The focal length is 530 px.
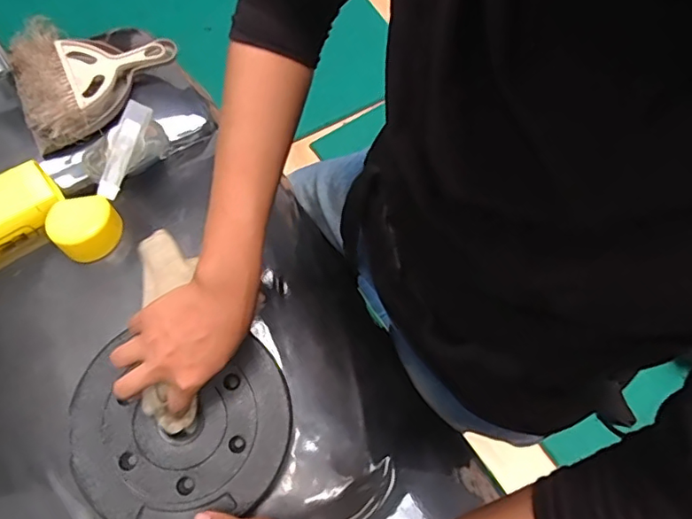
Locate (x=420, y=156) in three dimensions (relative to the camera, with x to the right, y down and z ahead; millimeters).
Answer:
(37, -52, 267)

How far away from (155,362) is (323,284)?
23.7 cm

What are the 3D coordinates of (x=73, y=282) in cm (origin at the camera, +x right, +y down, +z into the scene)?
(-27.9, 2.4, 53.2)

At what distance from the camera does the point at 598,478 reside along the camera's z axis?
0.899 ft

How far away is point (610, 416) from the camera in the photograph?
372 millimetres

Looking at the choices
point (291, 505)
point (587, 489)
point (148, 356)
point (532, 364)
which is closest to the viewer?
point (587, 489)

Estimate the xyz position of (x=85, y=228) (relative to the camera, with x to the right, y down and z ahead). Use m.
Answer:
(-0.255, -0.030, 0.508)

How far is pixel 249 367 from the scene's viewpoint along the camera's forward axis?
47.7cm

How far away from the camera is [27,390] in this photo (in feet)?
1.620

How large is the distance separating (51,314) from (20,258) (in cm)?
8.8

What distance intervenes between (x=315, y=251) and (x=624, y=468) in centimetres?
38.6

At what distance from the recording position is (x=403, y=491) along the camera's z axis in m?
0.514

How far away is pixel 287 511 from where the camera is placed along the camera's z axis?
1.593 ft

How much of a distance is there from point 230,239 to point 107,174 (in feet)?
0.477

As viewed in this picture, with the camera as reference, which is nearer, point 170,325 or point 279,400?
point 170,325

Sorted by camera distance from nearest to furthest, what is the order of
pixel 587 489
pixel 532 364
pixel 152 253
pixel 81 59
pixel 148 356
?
pixel 587 489 < pixel 532 364 < pixel 148 356 < pixel 152 253 < pixel 81 59

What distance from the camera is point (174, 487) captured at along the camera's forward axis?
1.459ft

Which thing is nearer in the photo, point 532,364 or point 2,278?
point 532,364

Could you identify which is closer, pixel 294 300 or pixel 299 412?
pixel 299 412

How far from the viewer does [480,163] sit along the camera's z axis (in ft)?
0.716

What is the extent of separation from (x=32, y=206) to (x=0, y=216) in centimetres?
3.3

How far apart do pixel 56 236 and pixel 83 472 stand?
221 mm

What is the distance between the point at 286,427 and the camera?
1.535 ft
